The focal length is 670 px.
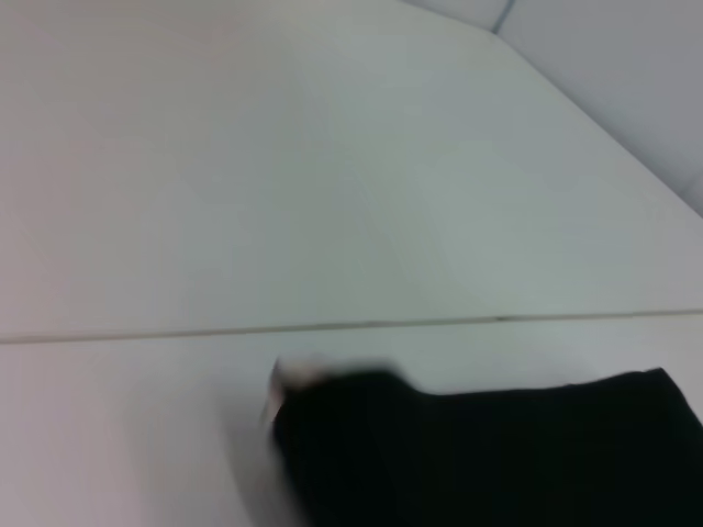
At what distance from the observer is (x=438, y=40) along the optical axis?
2.808 feet

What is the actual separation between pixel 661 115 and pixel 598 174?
0.583ft

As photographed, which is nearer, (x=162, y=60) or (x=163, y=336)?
(x=163, y=336)

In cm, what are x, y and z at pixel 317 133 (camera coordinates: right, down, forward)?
(-2.0, -10.3, 51.1)

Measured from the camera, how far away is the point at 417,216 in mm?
484

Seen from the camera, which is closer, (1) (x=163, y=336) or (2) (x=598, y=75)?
(1) (x=163, y=336)

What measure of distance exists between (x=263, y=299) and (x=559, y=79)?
29.87 inches

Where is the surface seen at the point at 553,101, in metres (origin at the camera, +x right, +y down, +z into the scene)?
(0.274, -0.219, 0.888)

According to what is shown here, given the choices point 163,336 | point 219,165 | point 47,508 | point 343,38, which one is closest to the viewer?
point 47,508

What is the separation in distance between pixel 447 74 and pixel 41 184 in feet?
1.777

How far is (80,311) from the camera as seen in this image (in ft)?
0.938

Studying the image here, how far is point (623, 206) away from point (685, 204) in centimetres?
16.2

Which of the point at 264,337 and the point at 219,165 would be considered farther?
the point at 219,165

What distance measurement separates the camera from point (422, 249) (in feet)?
1.482

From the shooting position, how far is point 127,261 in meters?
0.320

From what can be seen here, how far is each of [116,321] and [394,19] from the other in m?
0.663

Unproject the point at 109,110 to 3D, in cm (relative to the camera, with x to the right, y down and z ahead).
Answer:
(-14.3, -9.6, 41.0)

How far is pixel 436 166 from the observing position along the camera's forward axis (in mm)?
566

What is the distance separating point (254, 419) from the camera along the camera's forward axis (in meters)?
0.283

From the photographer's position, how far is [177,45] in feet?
1.695

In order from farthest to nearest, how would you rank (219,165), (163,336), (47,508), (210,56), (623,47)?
(623,47) > (210,56) > (219,165) > (163,336) > (47,508)

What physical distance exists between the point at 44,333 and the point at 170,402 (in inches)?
2.25

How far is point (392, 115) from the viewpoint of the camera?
23.72 inches
